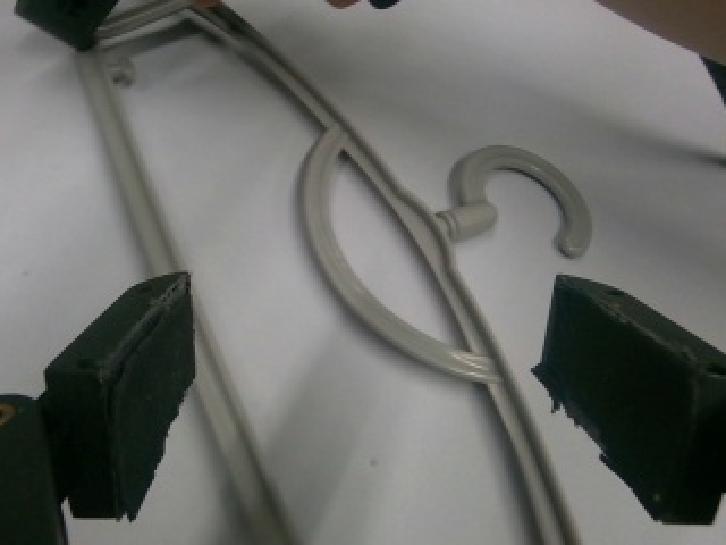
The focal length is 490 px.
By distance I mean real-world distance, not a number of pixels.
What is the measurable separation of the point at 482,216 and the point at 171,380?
167mm

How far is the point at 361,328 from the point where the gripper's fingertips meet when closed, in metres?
0.06

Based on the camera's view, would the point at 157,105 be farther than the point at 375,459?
Yes

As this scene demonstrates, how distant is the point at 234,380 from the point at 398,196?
106 mm

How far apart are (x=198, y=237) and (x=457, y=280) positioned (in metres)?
0.10

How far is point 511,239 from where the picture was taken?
22.0 centimetres

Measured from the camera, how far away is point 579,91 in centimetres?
29.6

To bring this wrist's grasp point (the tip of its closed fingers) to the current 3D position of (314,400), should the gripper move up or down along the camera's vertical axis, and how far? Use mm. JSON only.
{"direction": "down", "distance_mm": 34}

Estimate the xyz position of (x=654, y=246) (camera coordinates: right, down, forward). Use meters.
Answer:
(0.137, -0.012, 0.242)

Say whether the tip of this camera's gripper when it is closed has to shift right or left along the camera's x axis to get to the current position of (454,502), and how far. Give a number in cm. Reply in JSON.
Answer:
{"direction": "right", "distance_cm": 2.7}

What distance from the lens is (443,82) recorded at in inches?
10.56

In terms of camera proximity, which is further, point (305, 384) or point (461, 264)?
point (461, 264)

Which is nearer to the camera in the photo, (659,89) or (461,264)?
(461,264)

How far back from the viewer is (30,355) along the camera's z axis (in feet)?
0.46

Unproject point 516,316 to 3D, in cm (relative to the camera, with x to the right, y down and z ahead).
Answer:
(6.0, 1.7, 19.8)

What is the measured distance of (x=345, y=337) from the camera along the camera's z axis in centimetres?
17.3

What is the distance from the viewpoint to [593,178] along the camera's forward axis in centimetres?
25.8

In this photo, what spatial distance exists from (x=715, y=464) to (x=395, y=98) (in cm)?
21.6

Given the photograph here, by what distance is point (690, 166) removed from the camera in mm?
283

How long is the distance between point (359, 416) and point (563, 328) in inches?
3.28

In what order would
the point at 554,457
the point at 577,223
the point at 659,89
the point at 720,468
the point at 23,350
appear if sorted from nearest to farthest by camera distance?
the point at 720,468 → the point at 23,350 → the point at 554,457 → the point at 577,223 → the point at 659,89

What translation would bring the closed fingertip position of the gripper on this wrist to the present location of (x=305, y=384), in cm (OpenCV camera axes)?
(-2.0, 2.9, 4.6)

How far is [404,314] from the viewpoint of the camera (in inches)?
7.29

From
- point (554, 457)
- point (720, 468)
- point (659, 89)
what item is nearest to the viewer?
point (720, 468)

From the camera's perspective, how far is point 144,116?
0.660 feet

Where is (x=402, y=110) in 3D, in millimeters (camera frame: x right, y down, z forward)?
(19, -81, 248)

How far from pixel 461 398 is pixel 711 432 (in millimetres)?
106
